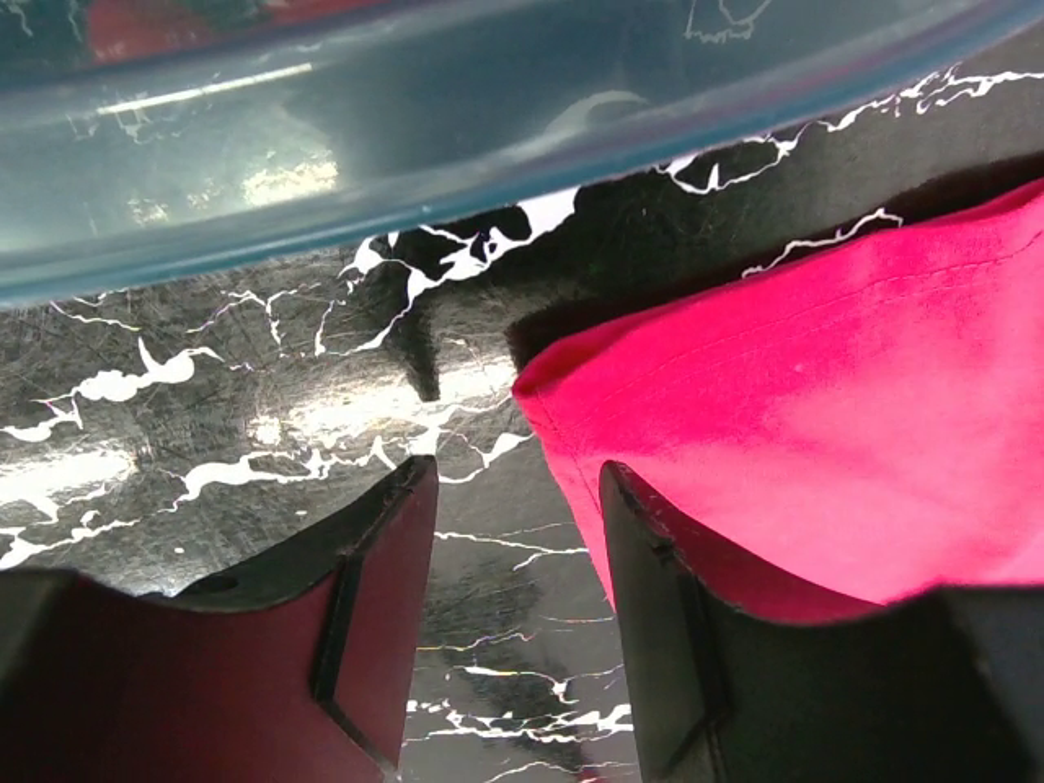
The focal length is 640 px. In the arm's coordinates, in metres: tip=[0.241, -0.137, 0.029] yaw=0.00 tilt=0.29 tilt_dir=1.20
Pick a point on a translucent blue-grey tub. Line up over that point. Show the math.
Translucent blue-grey tub: at (183, 137)
Going straight down, the gripper lands at: (508, 423)
Gap right in the image ~ -0.062 m
Gap up in the image ~ 0.072 m
Image right, in the arm's axes = (cos(yaw), sin(yaw)) = (cos(0.00), sin(0.00)) = (1.000, 0.000)
Image up, in the arm's axes = (-sin(yaw), cos(yaw)) = (0.000, 1.000)
Move = gap right * image right + gap up * image up = -0.062 * (1.000, 0.000) + 0.072 * (0.000, 1.000) = (-0.062, 0.072) m
New position = tip + move = (0.241, -0.137) + (-0.062, 0.072) = (0.179, -0.065) m
Distance to move = sqrt((-0.062)**2 + 0.072**2) = 0.095 m
Lined up before moving (within 0.02 m)? 0.095 >= 0.02, so no
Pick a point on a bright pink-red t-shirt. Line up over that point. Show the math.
Bright pink-red t-shirt: at (836, 408)
Going straight down, the gripper lands at: (508, 423)
Gap right in the image ~ 0.086 m
Gap up in the image ~ 0.004 m
Image right, in the arm's axes = (cos(yaw), sin(yaw)) = (cos(0.00), sin(0.00)) = (1.000, 0.000)
Image up, in the arm's axes = (-sin(yaw), cos(yaw)) = (0.000, 1.000)
Move = gap right * image right + gap up * image up = 0.086 * (1.000, 0.000) + 0.004 * (0.000, 1.000) = (0.086, 0.004) m
New position = tip + move = (0.241, -0.137) + (0.086, 0.004) = (0.327, -0.133) m
Distance to move = sqrt(0.086**2 + 0.004**2) = 0.086 m
Lined up before moving (within 0.02 m)? 0.086 >= 0.02, so no
